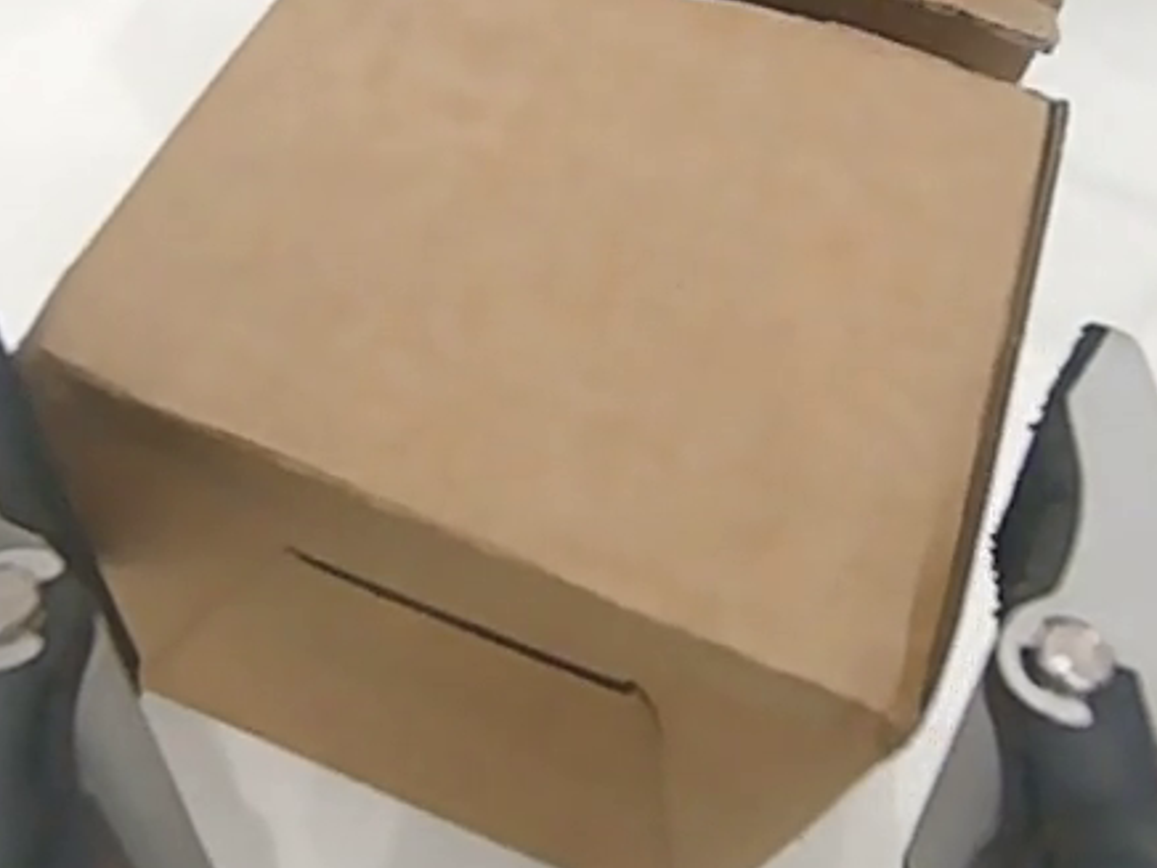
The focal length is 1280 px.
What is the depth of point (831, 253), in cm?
11.9
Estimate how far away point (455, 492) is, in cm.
9.9
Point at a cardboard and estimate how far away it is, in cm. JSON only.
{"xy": [521, 396], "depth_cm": 10.5}
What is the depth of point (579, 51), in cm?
13.0
